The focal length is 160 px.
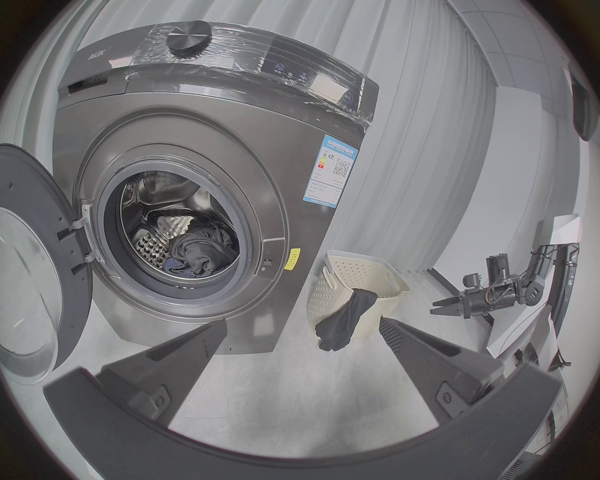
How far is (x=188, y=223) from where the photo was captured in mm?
523

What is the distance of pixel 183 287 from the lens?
0.365m

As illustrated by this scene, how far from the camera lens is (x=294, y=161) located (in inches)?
9.08

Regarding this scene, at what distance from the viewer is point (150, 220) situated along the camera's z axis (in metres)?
0.468

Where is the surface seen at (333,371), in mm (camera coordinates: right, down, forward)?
(141, 549, 552)

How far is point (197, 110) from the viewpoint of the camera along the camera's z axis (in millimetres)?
156

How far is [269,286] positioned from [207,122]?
1.066 feet

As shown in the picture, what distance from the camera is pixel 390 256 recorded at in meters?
1.231

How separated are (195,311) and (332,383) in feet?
1.889

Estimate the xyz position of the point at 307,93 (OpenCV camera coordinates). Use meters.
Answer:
(0.011, -0.195, 0.173)

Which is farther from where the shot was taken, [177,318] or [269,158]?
[177,318]

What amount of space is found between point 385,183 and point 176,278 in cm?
106.5

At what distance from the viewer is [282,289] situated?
369mm

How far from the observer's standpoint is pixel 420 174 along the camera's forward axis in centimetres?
88.2

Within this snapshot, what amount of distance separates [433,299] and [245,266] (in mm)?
1794

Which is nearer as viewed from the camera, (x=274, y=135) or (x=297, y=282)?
(x=274, y=135)

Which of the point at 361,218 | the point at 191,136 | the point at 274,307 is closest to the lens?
the point at 191,136
